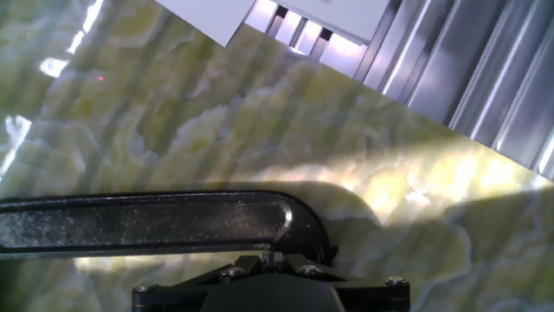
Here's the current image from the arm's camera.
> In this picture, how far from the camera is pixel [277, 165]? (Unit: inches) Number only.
12.1
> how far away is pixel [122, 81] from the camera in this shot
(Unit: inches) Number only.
12.0
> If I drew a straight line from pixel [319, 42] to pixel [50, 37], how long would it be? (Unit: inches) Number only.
8.2
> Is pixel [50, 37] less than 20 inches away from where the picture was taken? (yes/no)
yes
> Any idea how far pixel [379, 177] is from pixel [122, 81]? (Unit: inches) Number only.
8.4
